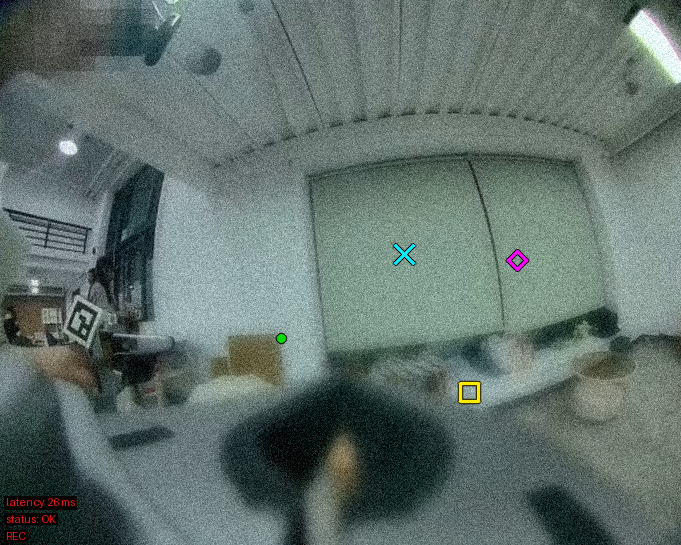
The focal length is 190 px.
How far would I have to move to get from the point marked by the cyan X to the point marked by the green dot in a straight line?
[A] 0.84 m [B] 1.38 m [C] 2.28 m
B
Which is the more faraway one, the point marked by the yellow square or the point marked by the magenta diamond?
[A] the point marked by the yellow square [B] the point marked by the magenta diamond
B
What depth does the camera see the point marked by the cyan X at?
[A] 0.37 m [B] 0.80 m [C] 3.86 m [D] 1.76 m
D
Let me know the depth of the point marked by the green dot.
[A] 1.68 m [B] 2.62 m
A
